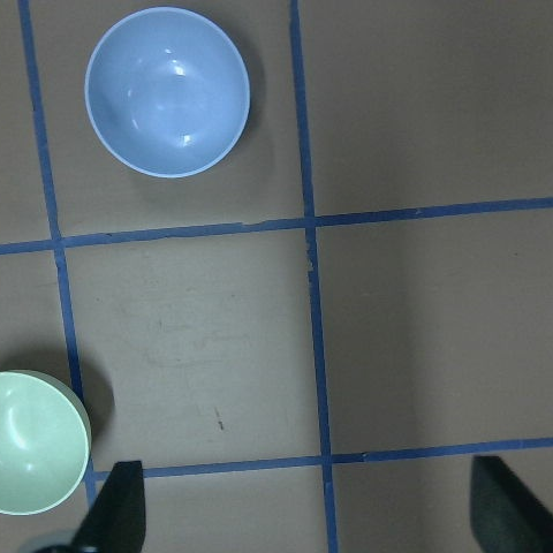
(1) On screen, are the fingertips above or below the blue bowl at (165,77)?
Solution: Below
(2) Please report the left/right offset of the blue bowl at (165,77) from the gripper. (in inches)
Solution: Left by 4.0in
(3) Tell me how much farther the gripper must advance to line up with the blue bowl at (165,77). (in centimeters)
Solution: About 33.8cm
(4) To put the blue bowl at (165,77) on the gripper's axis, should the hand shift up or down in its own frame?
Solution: Up
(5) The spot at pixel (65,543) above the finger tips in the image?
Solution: No
